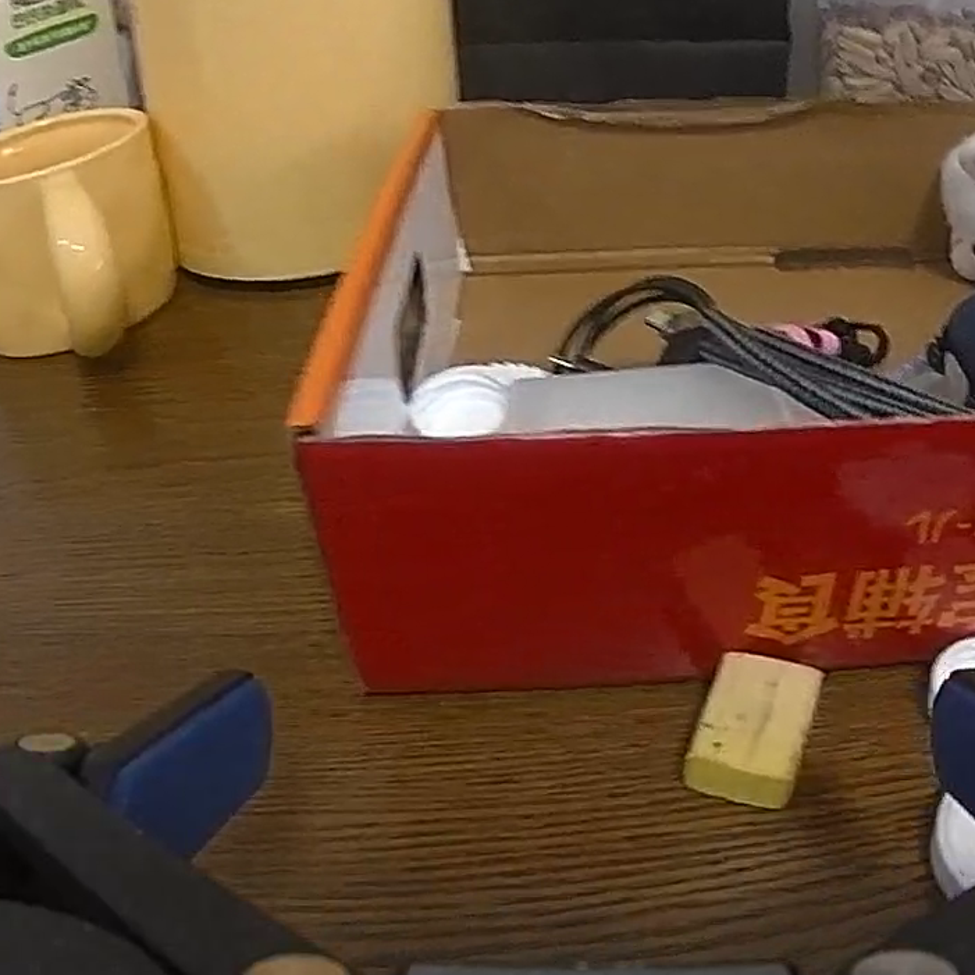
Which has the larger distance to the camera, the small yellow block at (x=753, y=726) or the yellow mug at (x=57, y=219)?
It would be the yellow mug.
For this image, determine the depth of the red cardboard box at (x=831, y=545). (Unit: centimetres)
Depth: 20.3 centimetres.
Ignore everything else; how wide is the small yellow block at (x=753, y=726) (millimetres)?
I'd say 21 millimetres.
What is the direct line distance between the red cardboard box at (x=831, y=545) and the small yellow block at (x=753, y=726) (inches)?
Roughly 1.6 inches in a straight line.
